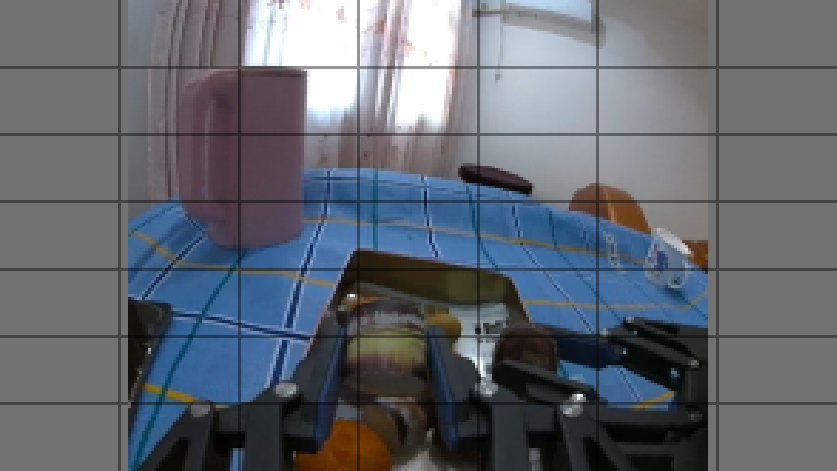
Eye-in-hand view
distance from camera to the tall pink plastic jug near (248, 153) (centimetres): 26
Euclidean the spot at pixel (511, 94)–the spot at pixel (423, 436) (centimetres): 272
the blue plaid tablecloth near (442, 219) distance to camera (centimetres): 44
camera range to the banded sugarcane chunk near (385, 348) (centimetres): 10
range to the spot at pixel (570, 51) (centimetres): 193
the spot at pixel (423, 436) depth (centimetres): 13
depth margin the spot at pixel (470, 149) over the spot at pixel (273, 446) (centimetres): 255
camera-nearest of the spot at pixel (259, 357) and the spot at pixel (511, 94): spot at pixel (259, 357)
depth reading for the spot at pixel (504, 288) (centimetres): 26
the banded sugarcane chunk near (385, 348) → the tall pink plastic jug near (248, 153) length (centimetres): 27
